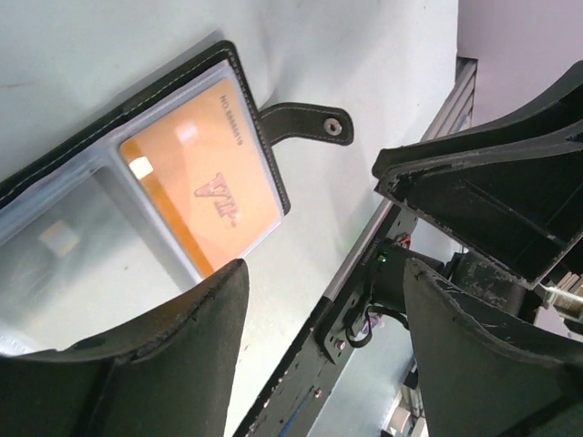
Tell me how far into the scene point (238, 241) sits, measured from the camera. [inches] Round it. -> It's 8 in away.
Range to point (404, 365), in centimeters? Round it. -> I'd estimate 73 cm.
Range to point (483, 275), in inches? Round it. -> I'd estimate 13 in.
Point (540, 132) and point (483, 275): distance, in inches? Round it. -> That's roughly 7 in.
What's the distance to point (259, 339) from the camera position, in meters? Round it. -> It's roughly 0.27 m from the lens.
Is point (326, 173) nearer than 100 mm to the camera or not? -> no
